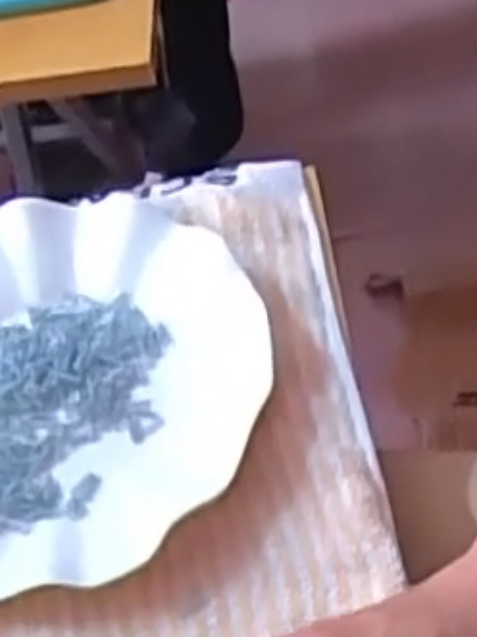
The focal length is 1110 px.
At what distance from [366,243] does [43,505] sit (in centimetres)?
74.9

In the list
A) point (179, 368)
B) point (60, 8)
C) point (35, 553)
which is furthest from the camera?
point (60, 8)

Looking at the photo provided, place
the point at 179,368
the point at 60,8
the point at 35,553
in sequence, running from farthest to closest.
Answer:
the point at 60,8, the point at 179,368, the point at 35,553

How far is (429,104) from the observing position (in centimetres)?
142.8

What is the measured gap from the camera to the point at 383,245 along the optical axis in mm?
1132

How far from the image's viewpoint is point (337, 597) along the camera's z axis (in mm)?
385

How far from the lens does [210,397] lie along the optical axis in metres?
0.439

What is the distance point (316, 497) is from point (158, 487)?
0.199 ft

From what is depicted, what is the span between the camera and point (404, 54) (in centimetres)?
142.1

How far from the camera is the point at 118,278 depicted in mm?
486

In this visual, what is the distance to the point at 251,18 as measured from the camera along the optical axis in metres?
1.335

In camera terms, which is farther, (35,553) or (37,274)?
(37,274)

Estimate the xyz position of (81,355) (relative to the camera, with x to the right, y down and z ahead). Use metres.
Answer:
(-0.064, 0.015, 0.460)

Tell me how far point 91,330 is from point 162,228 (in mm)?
55

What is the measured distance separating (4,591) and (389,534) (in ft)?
0.456

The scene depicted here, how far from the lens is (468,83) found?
1.445 meters

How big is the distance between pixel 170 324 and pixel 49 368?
0.053 meters

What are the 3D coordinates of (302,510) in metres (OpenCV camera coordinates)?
(0.024, 0.071, 0.406)

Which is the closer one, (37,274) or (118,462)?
(118,462)

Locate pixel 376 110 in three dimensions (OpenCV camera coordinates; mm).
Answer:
(171, -254, 1413)

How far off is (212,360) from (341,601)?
11.4 cm

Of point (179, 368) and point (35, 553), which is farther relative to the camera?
point (179, 368)

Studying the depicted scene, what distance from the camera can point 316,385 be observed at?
43.9cm
